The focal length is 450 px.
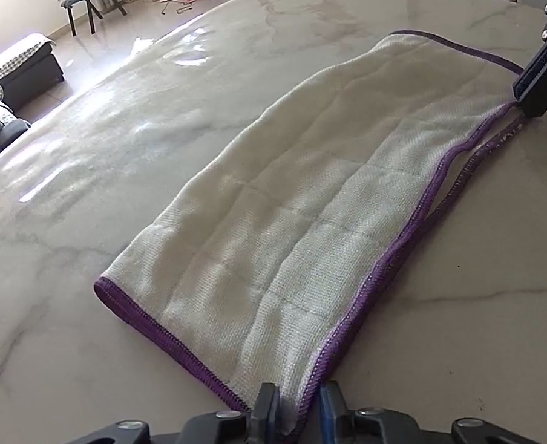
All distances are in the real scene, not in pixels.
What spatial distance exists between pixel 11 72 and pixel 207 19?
2.82 meters

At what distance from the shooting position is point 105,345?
19.1 centimetres

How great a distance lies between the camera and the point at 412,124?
243mm

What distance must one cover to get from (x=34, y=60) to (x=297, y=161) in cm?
317.3

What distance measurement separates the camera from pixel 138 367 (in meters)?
0.18

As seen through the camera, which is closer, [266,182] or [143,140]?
[266,182]

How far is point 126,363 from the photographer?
18.1 cm

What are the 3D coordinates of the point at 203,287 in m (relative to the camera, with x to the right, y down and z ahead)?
(-0.031, 0.028, 0.193)

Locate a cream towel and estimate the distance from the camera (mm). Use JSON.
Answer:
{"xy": [312, 207], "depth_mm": 212}

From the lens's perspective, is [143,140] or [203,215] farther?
[143,140]

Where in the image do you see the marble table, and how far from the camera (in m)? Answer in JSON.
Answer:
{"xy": [69, 159], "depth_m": 0.333}

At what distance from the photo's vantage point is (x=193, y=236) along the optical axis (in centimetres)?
21.3

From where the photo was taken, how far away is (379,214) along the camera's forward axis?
0.651ft

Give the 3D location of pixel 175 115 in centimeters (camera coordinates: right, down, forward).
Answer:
(-7.3, -8.1, 32.8)

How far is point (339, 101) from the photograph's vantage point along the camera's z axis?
269 mm

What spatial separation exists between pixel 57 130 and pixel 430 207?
34.3 centimetres

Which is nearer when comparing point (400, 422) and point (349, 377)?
point (400, 422)

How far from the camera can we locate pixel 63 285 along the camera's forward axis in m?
0.23

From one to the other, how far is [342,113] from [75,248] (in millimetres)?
176
